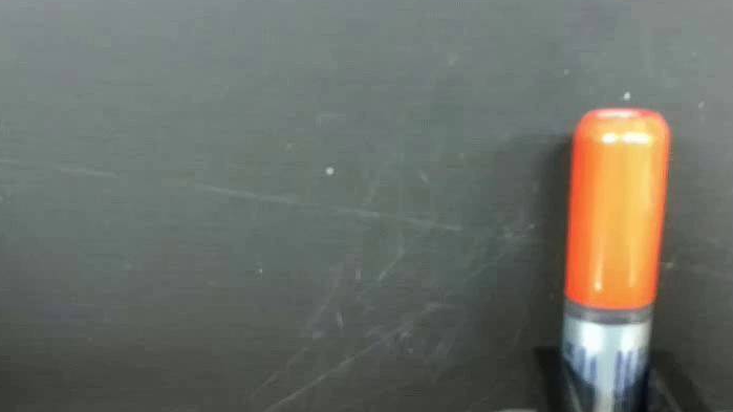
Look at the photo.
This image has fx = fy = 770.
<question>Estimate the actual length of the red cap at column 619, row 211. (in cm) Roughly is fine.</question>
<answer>Roughly 4 centimeters at its longest.</answer>
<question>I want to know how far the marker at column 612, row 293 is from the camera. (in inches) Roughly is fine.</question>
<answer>That's 6 inches.</answer>
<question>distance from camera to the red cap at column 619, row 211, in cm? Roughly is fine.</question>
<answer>Somewhere near 15 centimeters.</answer>
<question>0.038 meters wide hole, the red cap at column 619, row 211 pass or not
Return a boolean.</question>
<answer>True</answer>
